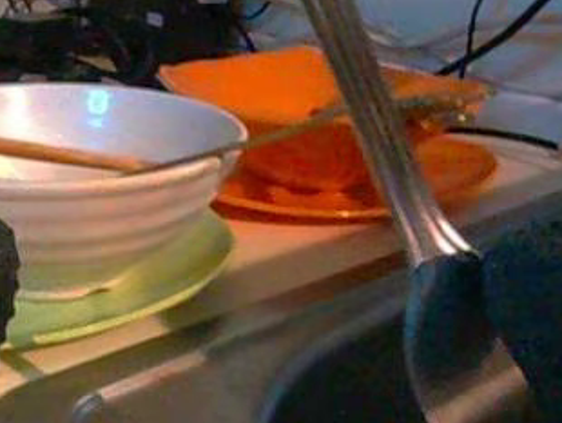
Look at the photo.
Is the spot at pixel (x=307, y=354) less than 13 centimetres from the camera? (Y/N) N
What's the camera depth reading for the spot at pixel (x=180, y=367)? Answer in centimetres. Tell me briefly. Maybe 26.1 centimetres.
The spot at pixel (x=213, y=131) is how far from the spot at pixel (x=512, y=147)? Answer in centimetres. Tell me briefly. Straight line: 30.3 centimetres.
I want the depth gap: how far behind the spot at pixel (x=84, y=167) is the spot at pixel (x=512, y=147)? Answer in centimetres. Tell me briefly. Just about 23.0 centimetres.
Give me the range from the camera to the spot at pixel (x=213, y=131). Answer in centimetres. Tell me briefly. Close to 31.4 centimetres.
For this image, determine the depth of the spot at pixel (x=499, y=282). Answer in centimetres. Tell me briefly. Around 10.1 centimetres.
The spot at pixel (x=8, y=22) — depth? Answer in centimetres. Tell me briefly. 58.5 centimetres.
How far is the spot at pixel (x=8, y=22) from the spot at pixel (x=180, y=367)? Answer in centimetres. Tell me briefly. Looks like 43.5 centimetres.
